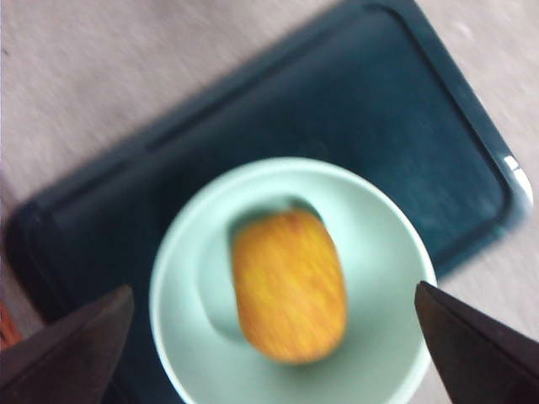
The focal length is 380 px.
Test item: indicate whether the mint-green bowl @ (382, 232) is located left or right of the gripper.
right

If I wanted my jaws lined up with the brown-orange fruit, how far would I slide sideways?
0.5 cm to the right

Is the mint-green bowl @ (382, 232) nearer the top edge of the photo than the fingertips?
yes

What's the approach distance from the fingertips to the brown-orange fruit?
5.0 cm

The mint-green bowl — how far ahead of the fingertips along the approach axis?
6.2 cm

